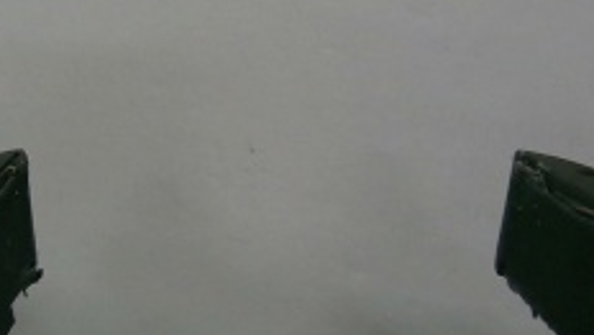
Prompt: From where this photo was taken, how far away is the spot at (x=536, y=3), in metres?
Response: 0.20 metres.

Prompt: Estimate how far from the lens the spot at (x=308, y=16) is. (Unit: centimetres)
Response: 17 centimetres.

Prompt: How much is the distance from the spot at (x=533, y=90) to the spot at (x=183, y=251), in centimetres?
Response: 11 centimetres.

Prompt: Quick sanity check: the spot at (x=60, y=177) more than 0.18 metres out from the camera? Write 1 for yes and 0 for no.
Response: 0

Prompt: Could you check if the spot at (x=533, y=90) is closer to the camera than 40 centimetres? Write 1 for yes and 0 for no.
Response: 1

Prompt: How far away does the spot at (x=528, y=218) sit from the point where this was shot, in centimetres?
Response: 9 centimetres.

